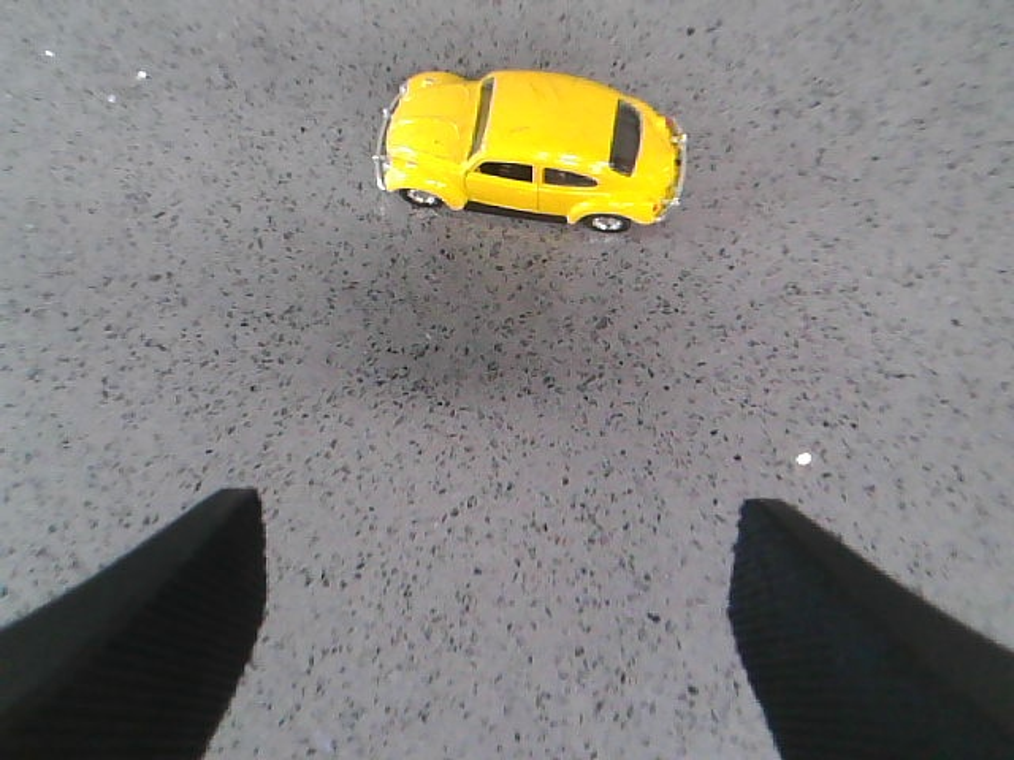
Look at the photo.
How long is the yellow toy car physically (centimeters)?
Around 10.8 cm.
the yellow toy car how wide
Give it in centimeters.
Around 4.8 cm.
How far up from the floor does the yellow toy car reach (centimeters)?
Around 3.8 cm.
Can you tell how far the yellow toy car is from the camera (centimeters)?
Around 25.6 cm.
